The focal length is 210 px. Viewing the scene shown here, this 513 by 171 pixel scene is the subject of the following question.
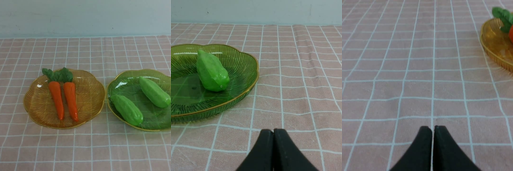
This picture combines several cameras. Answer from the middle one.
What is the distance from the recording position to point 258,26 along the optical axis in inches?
28.71

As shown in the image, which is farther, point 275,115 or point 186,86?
point 186,86

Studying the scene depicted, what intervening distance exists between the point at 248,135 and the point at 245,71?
158 millimetres

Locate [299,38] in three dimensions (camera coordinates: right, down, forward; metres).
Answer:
(0.128, -0.139, 0.638)

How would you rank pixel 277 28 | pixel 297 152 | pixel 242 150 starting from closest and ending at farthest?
pixel 297 152 < pixel 242 150 < pixel 277 28

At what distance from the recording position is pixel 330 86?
1.408 feet

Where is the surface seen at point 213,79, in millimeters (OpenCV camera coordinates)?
(-75, -10, 382)

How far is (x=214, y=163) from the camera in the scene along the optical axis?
282mm

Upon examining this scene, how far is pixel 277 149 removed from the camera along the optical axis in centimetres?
9.4

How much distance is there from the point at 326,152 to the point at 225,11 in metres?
0.591

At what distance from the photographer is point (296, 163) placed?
0.079 meters

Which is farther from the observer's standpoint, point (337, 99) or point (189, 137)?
point (337, 99)

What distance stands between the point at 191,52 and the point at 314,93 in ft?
0.921

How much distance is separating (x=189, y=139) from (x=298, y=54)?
1.144ft

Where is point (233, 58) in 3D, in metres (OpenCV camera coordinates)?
(-0.050, -0.059, 0.476)

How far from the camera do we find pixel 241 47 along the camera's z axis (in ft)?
1.926

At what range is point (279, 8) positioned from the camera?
0.717m

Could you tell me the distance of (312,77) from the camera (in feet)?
1.504

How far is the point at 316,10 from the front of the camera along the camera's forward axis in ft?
2.345

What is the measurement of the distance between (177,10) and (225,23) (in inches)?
6.39

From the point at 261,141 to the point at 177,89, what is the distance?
1.192ft

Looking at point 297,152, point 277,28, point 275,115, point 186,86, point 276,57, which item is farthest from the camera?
point 277,28

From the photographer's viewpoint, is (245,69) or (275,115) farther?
(245,69)
